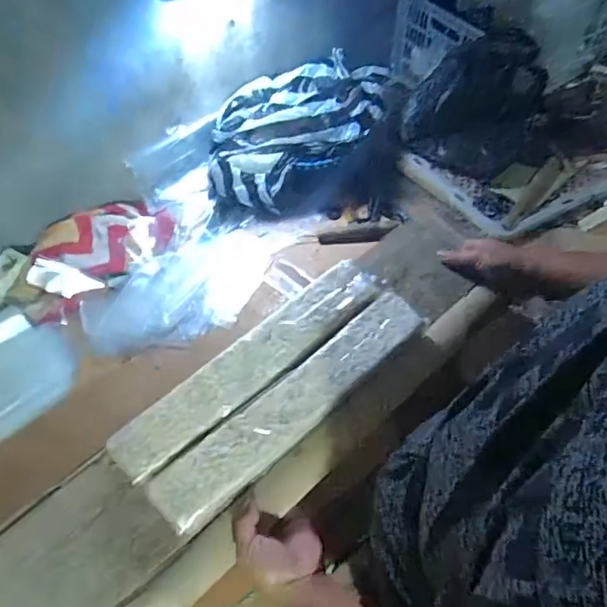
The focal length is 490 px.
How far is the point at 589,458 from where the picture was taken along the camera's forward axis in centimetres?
24.3

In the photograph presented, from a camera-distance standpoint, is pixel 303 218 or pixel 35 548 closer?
pixel 35 548

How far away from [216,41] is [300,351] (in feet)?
2.004

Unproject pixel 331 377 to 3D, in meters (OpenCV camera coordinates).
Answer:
(0.033, 0.086, 0.569)

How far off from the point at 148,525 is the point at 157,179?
64.1 cm

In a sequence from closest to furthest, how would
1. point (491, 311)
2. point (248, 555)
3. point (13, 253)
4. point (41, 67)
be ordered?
1. point (248, 555)
2. point (491, 311)
3. point (41, 67)
4. point (13, 253)

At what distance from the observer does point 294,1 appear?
2.790 feet

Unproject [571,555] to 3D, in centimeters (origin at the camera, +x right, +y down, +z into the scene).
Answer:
(12.4, 11.7, 22.6)

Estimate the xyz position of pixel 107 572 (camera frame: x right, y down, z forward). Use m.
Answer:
(-0.205, 0.281, 0.509)

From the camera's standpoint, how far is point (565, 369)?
0.968 feet

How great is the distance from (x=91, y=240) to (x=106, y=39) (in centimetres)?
32.8

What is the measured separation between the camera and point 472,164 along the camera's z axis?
90.9cm

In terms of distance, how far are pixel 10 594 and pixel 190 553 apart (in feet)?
0.615

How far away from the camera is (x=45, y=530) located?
526 mm

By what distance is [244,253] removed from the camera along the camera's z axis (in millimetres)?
880

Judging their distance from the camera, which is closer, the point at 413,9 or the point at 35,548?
the point at 35,548

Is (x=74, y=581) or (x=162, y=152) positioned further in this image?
(x=162, y=152)

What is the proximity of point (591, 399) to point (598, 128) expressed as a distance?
2.830 ft

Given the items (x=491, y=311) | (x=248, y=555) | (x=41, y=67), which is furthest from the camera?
(x=41, y=67)

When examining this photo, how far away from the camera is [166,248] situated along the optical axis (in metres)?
0.893

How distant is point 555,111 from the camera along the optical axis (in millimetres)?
942

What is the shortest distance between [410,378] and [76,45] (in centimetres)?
70.6

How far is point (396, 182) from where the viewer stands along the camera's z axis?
3.106 feet
